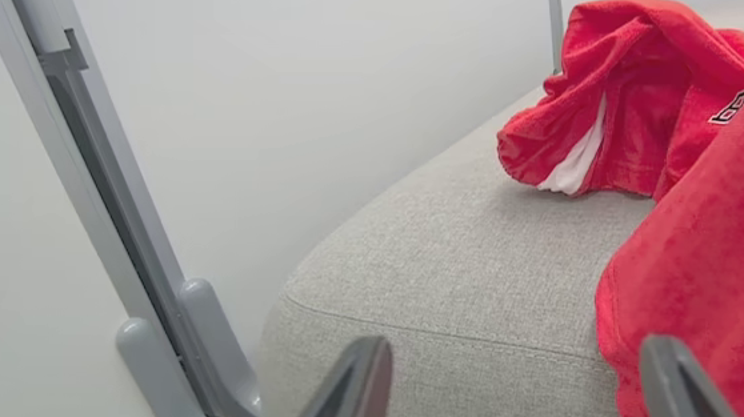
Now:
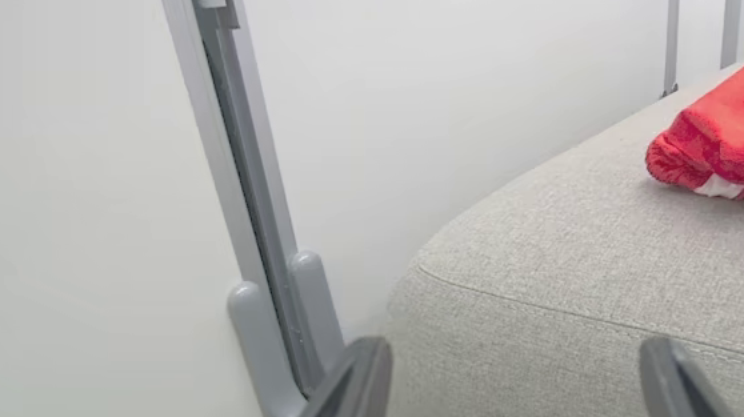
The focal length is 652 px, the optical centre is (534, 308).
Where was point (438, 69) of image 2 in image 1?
[310, 79]
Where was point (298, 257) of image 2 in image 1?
[186, 286]
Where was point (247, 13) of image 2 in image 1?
[94, 53]
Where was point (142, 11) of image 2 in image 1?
out of view
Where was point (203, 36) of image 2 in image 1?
[49, 78]
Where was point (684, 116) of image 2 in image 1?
[514, 130]
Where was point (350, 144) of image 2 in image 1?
[225, 166]
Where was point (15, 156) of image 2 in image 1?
out of view
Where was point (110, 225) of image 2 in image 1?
out of view
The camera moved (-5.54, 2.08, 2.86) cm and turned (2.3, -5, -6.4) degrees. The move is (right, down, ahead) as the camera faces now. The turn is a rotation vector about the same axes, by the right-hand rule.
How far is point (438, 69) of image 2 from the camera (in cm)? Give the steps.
Match in image 1: (310, 79)
Lens distortion: small
Corrected for the turn = (310, 79) rotated by (-2.3, 5, 6.4) degrees = (399, 94)
Disparity in x = 399 - 438 = -39 px
Pixels from centre = 399 - 534 = -135 px
Depth = (focal length × move right - pixels from centre × move ahead) / disparity = (652 × (-5.54) - (-135) × 2.86) / (-39) = (-3612.08 - (-386.1)) / (-39) = -3225.98 / (-39) = 82.7 cm
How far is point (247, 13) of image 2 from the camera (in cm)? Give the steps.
Match in image 1: (94, 53)
Lens distortion: too large to triangulate
Depth ≈ 58.0 cm
